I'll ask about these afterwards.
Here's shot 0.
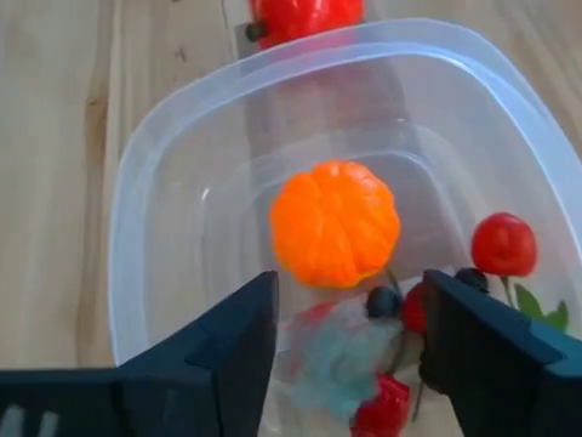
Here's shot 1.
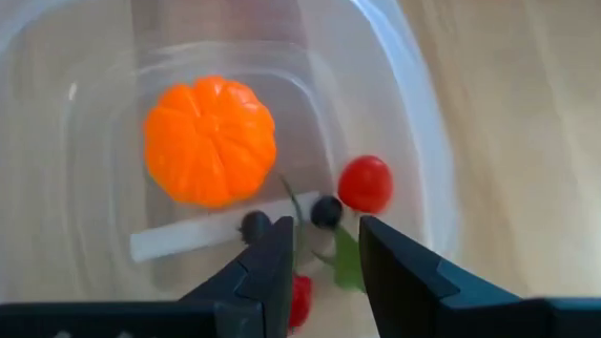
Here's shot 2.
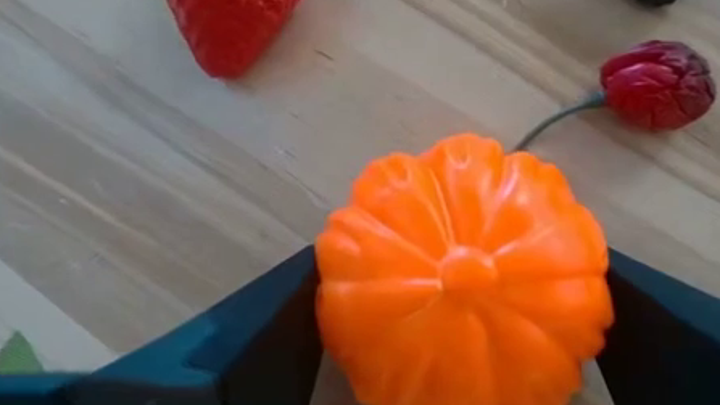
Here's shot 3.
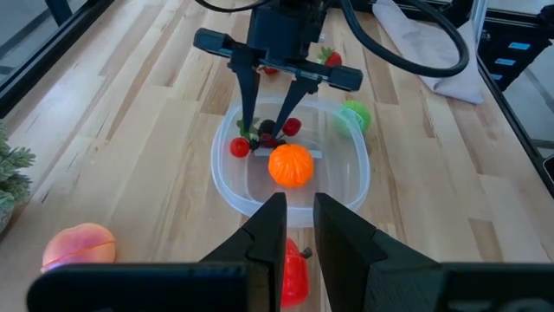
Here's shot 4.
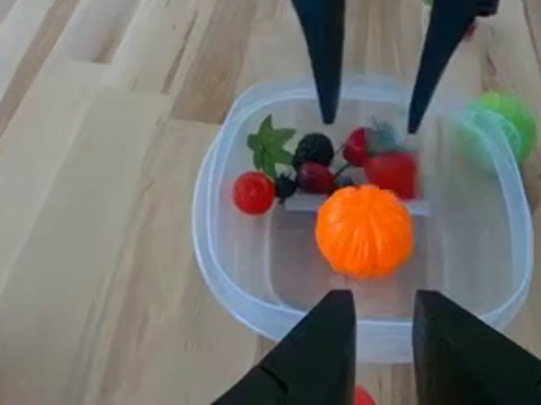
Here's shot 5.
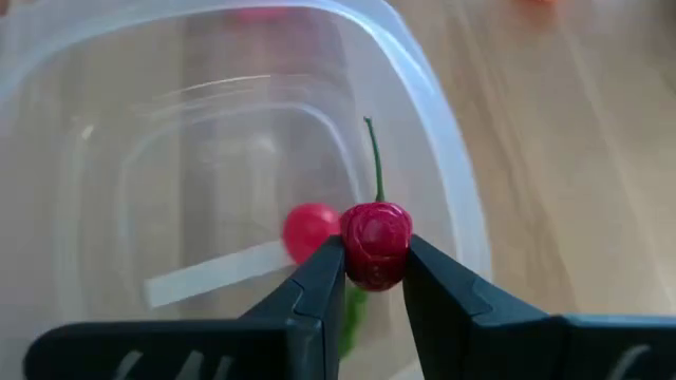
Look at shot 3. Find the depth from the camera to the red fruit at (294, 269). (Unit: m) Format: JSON {"estimate_m": 0.250}
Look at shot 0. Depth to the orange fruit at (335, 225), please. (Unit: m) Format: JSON {"estimate_m": 0.148}
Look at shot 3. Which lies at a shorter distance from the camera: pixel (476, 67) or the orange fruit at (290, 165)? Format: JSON {"estimate": "orange fruit at (290, 165)"}
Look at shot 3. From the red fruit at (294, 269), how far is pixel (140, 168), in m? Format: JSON {"estimate_m": 0.212}
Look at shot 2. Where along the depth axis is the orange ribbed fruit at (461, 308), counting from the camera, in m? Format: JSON {"estimate_m": 0.080}
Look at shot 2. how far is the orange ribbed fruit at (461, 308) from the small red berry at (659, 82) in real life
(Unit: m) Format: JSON {"estimate_m": 0.061}
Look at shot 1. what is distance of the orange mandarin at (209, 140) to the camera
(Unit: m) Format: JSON {"estimate_m": 0.127}
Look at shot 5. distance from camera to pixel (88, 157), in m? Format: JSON {"estimate_m": 0.159}
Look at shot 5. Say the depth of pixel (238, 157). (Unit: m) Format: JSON {"estimate_m": 0.166}
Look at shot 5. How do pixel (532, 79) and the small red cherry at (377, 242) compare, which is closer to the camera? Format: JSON {"estimate": "small red cherry at (377, 242)"}
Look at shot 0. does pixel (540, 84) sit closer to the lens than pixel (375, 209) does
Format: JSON {"estimate": false}
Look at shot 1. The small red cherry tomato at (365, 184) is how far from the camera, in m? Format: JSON {"estimate_m": 0.155}
